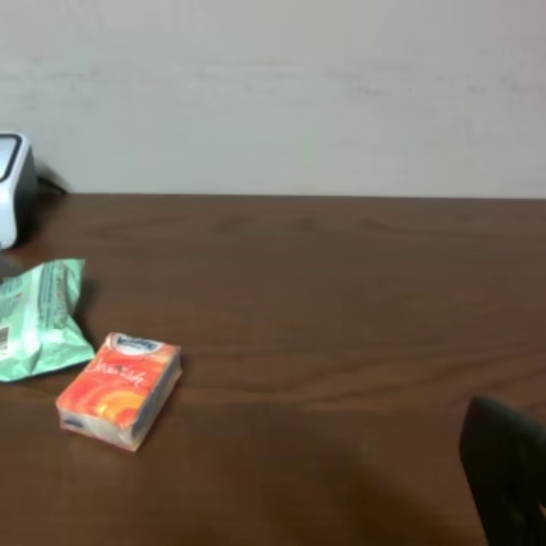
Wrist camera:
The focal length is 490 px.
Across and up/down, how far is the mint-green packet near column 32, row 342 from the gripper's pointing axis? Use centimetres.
Move the gripper 11.4 centimetres left and 10.8 centimetres down.

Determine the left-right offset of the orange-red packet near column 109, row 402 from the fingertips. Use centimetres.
5.4 centimetres left, approximately.

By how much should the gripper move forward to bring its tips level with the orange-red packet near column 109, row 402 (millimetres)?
155 millimetres in the pointing direction.

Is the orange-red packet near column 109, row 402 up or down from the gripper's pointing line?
For pointing at the orange-red packet near column 109, row 402, the required vertical shift in the gripper frame is down.

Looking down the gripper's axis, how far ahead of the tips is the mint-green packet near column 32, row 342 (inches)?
About 8.1 inches along the axis.

